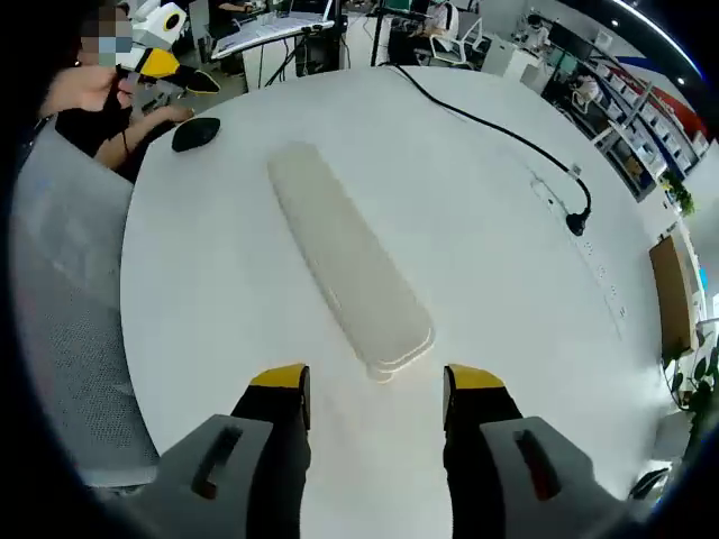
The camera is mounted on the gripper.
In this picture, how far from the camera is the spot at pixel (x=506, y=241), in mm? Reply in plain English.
The camera is separated from the spot at pixel (x=506, y=241) by 233 mm.
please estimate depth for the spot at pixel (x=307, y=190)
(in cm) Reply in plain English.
The spot at pixel (x=307, y=190) has a depth from the camera of 24.1 cm.
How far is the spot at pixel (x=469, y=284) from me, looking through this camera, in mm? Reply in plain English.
The distance from the camera to the spot at pixel (x=469, y=284) is 209 mm.
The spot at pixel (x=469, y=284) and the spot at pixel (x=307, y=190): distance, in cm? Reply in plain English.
The real-world distance between the spot at pixel (x=469, y=284) and the spot at pixel (x=307, y=190) is approximately 19.0 cm.
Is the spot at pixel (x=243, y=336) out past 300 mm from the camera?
No
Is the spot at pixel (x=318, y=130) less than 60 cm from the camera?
Yes
